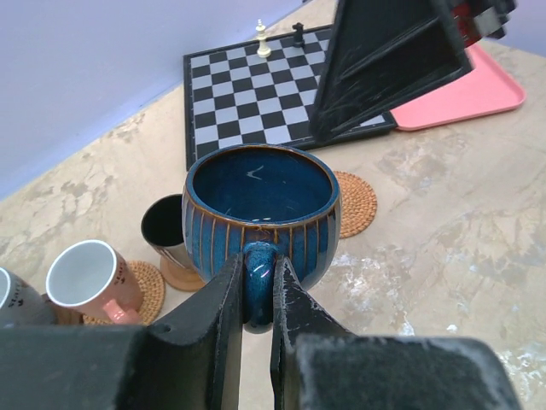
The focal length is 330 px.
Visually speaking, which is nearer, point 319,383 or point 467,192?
point 319,383

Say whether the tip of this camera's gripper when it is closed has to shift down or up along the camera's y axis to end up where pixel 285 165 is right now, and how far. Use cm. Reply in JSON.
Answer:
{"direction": "up", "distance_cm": 5.0}

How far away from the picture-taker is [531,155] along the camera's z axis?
454 millimetres

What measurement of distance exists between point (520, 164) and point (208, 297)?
1.656 feet

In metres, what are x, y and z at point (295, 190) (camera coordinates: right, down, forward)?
(0.010, -0.011, 0.202)

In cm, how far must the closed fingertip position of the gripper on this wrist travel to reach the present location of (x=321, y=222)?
3.3

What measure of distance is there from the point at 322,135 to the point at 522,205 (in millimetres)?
368

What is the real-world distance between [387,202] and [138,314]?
0.334 meters

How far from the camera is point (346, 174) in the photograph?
0.463 m

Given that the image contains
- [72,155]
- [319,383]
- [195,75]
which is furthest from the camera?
[195,75]

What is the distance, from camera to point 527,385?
0.304 meters

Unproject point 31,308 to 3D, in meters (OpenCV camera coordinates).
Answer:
(-0.256, 0.104, 0.340)

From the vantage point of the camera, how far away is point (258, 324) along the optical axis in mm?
127

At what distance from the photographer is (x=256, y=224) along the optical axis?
14.2cm

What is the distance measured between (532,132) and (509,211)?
0.509 feet

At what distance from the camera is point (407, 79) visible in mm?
152

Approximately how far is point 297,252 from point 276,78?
498 mm

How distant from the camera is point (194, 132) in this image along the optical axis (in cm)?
52.3

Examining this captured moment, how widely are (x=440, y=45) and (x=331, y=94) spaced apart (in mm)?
52

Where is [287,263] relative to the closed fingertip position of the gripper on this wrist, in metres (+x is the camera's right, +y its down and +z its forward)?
(0.011, -0.003, -0.020)

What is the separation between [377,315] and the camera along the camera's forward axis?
14.01 inches

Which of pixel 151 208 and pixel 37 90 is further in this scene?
pixel 37 90

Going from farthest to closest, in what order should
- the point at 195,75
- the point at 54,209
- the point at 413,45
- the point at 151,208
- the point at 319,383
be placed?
the point at 195,75, the point at 54,209, the point at 151,208, the point at 413,45, the point at 319,383

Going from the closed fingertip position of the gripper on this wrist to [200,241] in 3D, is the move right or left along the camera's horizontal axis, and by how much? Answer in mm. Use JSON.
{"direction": "left", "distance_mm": 28}

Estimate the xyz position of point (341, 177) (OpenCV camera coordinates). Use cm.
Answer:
(8.7, -4.2, 46.1)

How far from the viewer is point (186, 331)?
6.8 centimetres

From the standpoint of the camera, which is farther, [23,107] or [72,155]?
[72,155]
